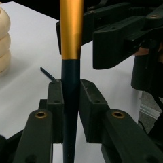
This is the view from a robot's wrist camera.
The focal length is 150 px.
**Compared with the spot at column 17, row 121, is the spot at column 48, row 50 farther from the camera?**
yes

**Tell me the distance from the camera to the spot at column 34, row 52. Give it in m.**
0.329

**Could you estimate how far the spot at column 131, row 93 is from the camera, in m?**
0.327

**As seen in the photo, which lies farther from the camera: the spot at column 54, row 75 or the spot at column 107, row 19?**
spot at column 54, row 75

**does the spot at column 56, row 78 exceed 0.2 m in distance from the camera**
yes

**How far from the spot at column 48, row 50 is the spot at column 34, row 52, in m?**
0.036

